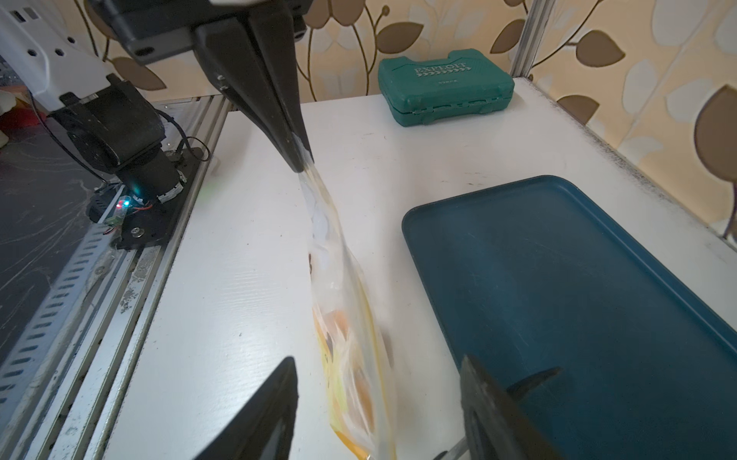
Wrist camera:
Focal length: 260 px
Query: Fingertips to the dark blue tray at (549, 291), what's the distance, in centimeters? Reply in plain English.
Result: The dark blue tray is located 27.0 cm from the end effector's fingertips.
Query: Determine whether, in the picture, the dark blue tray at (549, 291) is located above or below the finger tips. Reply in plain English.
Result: In the picture, the dark blue tray at (549, 291) is above the finger tips.
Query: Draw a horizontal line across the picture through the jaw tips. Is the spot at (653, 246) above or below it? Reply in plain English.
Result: The spot at (653, 246) appears above the jaw tips in the picture.
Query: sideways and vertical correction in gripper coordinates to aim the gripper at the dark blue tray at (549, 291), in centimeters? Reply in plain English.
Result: The in-plane displacement from the gripper axis to the dark blue tray at (549, 291) amounts to 19.0 cm right and 10.0 cm down.
